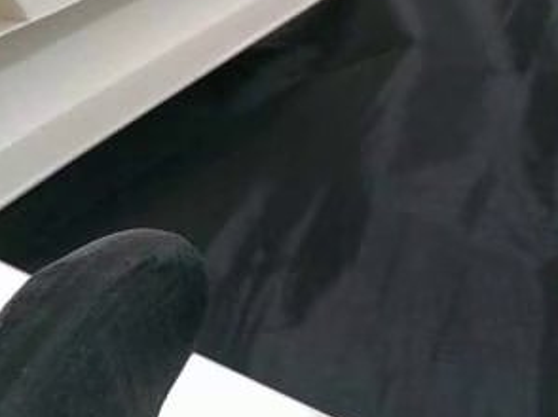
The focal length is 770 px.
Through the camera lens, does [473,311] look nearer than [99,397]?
No

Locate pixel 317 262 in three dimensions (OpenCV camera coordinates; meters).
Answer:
(0.012, 0.016, 0.240)

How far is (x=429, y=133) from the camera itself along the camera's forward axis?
0.295 m

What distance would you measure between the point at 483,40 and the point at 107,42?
17.6cm

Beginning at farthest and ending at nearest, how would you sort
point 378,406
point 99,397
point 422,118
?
1. point 422,118
2. point 378,406
3. point 99,397

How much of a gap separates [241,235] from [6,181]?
0.087m

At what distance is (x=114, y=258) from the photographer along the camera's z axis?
0.277 feet

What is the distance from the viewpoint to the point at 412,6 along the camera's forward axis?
419 millimetres

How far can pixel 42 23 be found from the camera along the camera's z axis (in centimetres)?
28.0

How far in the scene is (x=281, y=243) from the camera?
0.253 metres

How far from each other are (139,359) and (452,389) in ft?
0.405

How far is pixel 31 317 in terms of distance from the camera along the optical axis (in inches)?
2.94

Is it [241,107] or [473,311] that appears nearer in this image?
[473,311]

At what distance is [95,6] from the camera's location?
0.981ft

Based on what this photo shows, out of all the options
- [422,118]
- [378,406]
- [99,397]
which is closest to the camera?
[99,397]

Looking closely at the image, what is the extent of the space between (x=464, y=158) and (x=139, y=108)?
133 millimetres

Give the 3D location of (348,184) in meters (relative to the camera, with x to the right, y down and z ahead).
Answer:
(0.025, -0.009, 0.275)

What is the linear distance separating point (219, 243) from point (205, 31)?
0.411 feet

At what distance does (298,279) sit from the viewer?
0.775 feet

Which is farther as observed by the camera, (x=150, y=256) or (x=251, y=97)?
(x=251, y=97)

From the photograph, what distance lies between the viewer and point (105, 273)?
0.267 ft

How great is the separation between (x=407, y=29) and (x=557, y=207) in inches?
7.15

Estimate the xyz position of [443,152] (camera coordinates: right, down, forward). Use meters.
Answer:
(0.061, -0.021, 0.280)
